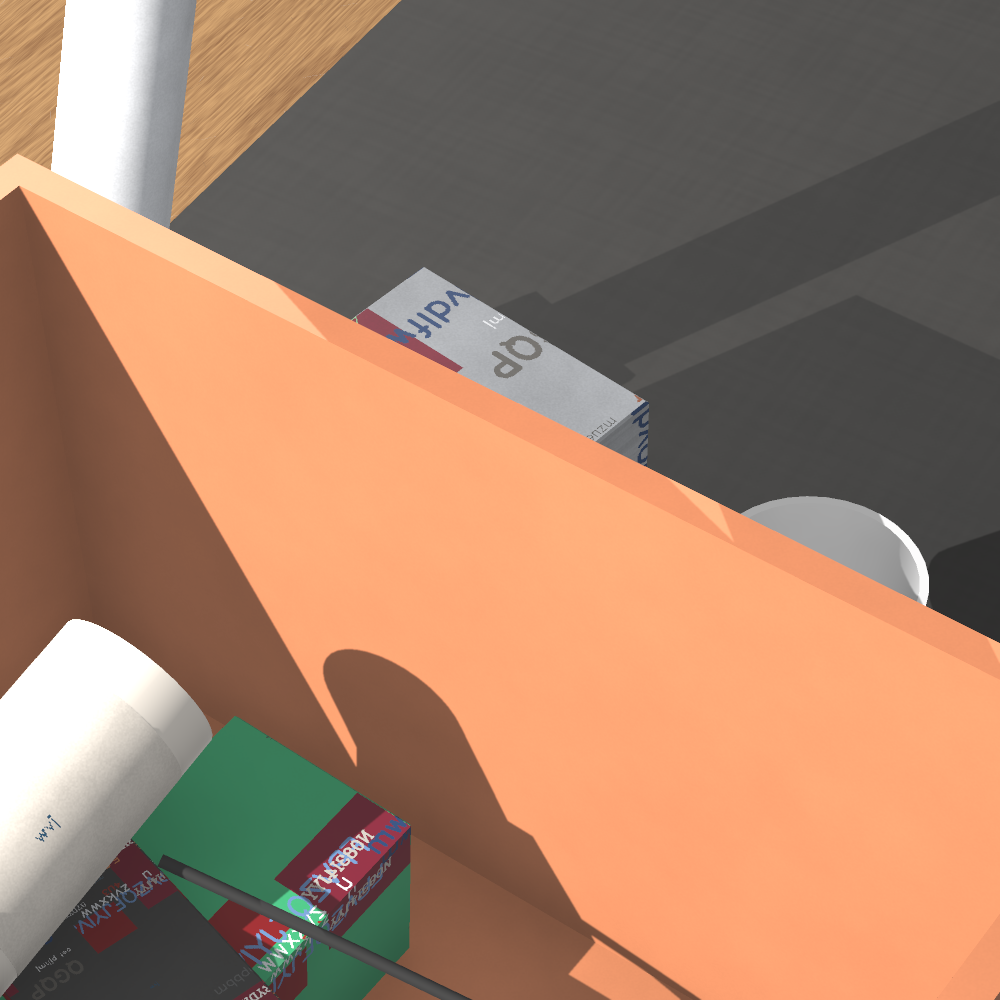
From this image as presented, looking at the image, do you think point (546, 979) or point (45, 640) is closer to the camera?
point (546, 979)

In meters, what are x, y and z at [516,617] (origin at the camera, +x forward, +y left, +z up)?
(0.863, -0.005, -0.035)

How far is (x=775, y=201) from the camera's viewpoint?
1.216 metres

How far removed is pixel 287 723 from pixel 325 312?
19.6cm

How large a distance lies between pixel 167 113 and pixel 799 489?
0.977 feet

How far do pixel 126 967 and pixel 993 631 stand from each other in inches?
14.08

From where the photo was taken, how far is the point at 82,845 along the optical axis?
832 mm

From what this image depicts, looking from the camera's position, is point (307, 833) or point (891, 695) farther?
point (307, 833)

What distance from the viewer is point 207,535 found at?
945 millimetres

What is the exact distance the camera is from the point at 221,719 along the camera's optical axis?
1016 millimetres

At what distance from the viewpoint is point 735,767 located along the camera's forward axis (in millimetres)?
840

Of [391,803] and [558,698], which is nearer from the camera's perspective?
[558,698]

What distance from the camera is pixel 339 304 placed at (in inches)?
46.23

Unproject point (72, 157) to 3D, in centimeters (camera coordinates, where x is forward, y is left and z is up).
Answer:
(94.8, 14.0, 11.2)

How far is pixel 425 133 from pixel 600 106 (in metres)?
0.078

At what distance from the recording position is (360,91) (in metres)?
1.271

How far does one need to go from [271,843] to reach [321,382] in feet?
0.487

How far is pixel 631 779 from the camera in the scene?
2.880ft

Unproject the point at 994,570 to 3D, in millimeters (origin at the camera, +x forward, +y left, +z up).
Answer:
(1068, -183, -26)

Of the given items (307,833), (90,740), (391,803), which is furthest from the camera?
(391,803)

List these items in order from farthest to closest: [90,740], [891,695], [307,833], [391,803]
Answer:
[391,803], [307,833], [90,740], [891,695]

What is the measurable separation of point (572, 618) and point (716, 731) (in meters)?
0.053

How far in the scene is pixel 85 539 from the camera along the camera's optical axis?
0.997m
